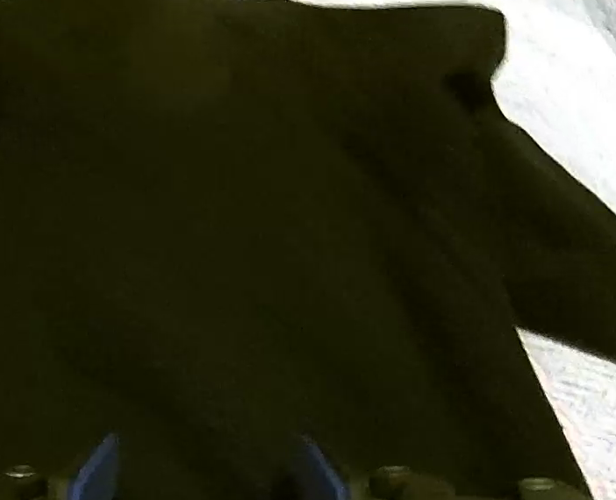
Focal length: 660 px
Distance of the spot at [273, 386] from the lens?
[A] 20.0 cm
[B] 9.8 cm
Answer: A
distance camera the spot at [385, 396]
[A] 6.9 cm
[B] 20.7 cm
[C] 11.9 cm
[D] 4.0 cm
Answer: B
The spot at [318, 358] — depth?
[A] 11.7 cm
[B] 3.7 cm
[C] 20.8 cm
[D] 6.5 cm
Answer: C
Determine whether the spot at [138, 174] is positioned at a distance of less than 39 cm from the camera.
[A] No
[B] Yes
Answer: B
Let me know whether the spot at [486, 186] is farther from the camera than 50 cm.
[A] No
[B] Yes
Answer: A
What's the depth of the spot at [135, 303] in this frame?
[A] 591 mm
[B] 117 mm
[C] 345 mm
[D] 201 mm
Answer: D
